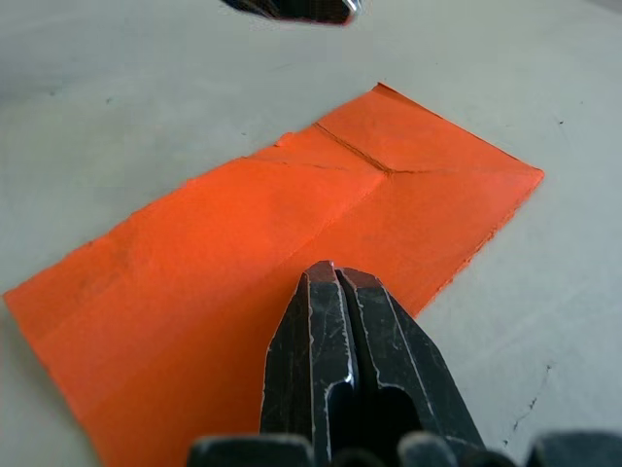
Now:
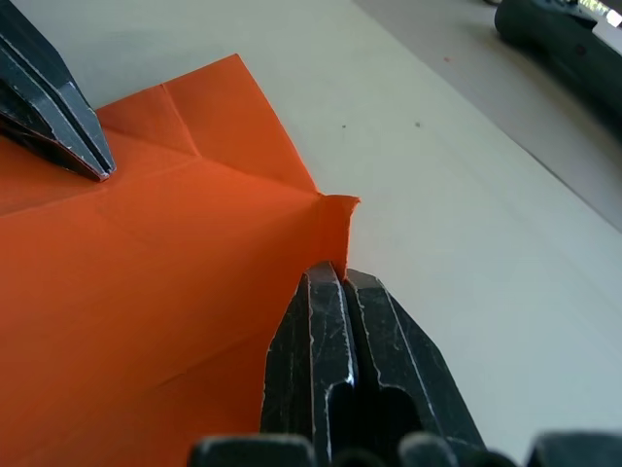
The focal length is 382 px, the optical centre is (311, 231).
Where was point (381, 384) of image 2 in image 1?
on the gripper
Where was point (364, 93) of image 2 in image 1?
[587, 89]
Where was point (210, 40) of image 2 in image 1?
[396, 64]
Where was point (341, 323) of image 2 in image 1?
on the gripper
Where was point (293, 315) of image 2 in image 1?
on the gripper
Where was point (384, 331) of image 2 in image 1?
on the gripper
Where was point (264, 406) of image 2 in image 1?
on the gripper
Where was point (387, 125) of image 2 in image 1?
out of view
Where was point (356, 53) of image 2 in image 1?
[557, 42]
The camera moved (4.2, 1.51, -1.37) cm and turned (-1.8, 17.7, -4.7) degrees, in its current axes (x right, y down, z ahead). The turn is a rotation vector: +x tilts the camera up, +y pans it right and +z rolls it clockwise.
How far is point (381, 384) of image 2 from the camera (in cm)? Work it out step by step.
Match in image 1: it moves with the camera, so can't triangulate
Estimated depth ~ 5.7 cm
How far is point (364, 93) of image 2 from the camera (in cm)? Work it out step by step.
Match in image 1: (587, 89)
Lens distortion: small
Corrected for the turn = (587, 89) rotated by (1.8, -17.7, 4.7) degrees = (447, 113)
Disparity in x = 447 - 364 = 83 px
Pixels from centre = 447 - 311 = 136 px
Depth = (focal length * move right - pixels from centre * move ahead) / disparity = (382 * 4.2 - 136 * (-1.37)) / 83 = (1604.4 - (-186.32)) / 83 = 1790.72 / 83 = 21.6 cm
